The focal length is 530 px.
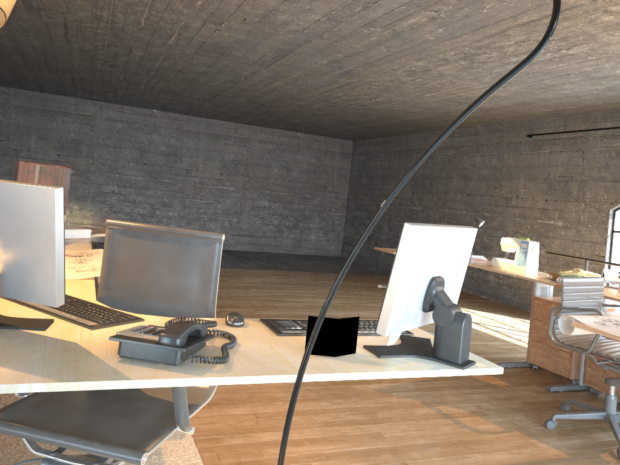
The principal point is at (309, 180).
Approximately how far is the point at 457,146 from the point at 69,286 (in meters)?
7.39

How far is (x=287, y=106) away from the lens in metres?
8.25

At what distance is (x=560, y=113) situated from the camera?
6.58 metres

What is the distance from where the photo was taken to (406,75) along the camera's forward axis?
5.52 m

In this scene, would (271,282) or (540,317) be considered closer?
(540,317)

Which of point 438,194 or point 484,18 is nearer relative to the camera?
point 484,18

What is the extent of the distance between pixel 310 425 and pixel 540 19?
2933 mm

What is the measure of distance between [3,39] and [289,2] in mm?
3791

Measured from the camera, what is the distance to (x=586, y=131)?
637 centimetres

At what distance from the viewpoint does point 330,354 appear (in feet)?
4.81

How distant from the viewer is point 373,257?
1061 centimetres

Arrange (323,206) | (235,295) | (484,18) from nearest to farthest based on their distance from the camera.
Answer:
(484,18)
(235,295)
(323,206)

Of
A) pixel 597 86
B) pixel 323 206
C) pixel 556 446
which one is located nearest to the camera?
pixel 556 446

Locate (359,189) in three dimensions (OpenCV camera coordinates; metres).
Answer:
(1.07, 0.18, 11.43)

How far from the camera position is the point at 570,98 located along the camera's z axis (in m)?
5.74

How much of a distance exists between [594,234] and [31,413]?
20.1ft

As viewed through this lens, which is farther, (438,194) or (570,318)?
(438,194)

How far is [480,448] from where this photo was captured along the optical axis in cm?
268

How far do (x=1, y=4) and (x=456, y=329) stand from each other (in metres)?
1.86

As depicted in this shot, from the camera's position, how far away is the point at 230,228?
1092 centimetres

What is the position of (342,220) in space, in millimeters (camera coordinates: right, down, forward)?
(735, 894, 11905)

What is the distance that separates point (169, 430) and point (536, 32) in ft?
11.7

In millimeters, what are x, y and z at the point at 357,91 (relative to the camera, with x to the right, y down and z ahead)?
(581, -1093, 6532)
